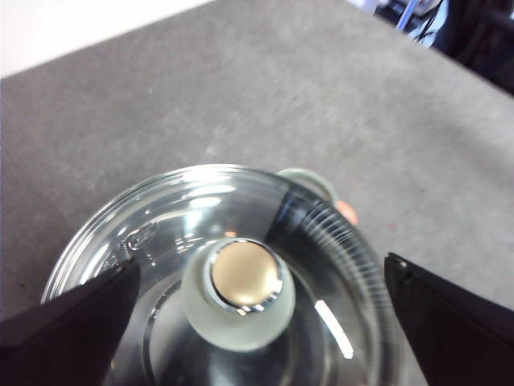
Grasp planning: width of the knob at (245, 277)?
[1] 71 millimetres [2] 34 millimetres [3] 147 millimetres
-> [1] 71 millimetres
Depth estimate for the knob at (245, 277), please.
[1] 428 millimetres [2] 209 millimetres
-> [2] 209 millimetres
